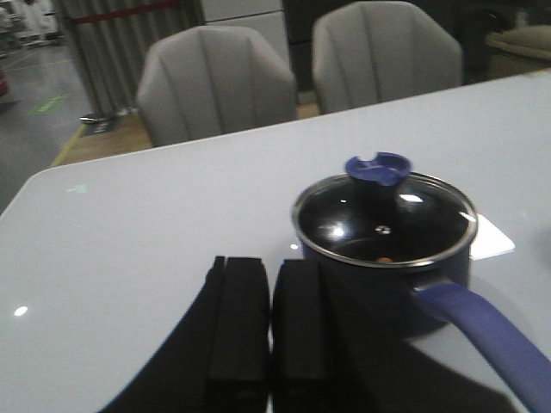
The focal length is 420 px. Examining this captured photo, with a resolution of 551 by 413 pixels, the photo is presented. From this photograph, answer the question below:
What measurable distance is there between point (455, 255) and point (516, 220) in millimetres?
220

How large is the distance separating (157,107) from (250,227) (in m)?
0.81

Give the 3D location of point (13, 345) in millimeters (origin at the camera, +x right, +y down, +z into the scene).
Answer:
(-270, 163, 437)

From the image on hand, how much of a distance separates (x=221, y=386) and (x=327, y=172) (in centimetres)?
63.7

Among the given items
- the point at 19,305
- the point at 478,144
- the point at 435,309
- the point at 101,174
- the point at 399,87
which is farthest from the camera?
the point at 399,87

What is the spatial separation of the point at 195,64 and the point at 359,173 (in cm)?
109.5

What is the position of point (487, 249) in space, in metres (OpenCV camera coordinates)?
(0.234, 0.068, 0.470)

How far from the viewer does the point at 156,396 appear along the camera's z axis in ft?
0.21

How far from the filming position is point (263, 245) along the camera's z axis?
53.6 centimetres

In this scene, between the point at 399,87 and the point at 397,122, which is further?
the point at 399,87

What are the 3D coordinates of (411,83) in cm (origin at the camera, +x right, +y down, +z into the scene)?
(44.6, -34.6, 140.4)

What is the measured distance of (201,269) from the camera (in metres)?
0.51

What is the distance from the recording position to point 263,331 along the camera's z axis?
0.281 feet

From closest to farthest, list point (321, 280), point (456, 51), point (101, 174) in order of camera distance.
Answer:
point (321, 280) → point (101, 174) → point (456, 51)

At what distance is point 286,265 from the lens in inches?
4.43

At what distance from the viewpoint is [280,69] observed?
130.1cm

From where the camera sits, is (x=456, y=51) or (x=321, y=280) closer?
(x=321, y=280)

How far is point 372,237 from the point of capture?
36.6 centimetres

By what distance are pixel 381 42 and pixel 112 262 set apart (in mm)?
1163

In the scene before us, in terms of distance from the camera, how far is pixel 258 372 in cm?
7.5

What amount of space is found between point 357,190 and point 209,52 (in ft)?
3.62

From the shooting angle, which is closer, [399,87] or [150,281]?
[150,281]

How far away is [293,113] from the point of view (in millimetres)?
1326
